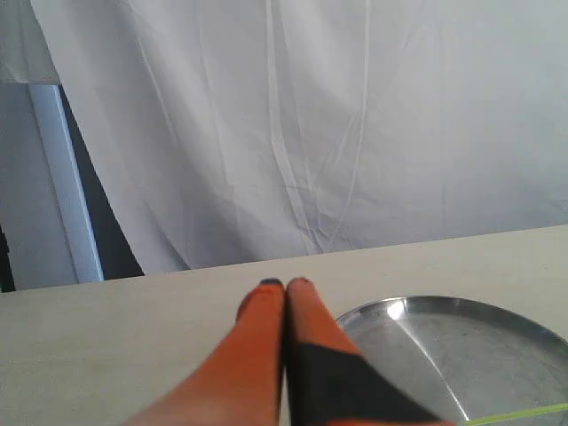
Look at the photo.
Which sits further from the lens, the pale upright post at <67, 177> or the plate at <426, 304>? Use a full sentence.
When the plate at <426, 304> and the pale upright post at <67, 177> are compared by camera distance, the farther is the pale upright post.
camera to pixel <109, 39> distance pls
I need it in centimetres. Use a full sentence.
Pixel <109, 39> sits 75.8 cm from the camera.
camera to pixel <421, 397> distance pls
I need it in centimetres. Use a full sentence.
Pixel <421, 397> is at a depth of 39.7 cm.
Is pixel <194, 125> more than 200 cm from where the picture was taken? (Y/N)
N
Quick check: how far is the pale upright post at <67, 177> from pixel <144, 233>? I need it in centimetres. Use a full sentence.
The vector from the pale upright post at <67, 177> to pixel <144, 233> has a length of 18.9 cm.
